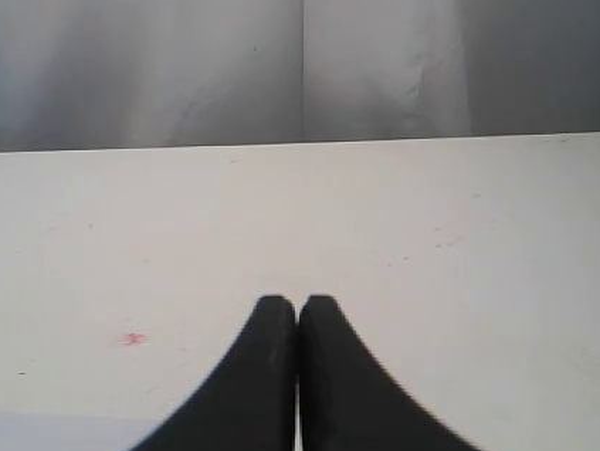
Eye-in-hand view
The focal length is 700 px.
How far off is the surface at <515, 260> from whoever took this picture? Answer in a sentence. It's 19.7 inches away.
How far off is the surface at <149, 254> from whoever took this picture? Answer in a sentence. It's 20.9 inches away.
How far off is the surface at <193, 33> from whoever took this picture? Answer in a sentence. It's 27.3 inches away.
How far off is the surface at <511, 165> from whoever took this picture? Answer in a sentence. It's 24.3 inches away.
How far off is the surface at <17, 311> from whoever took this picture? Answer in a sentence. It's 18.9 inches away.
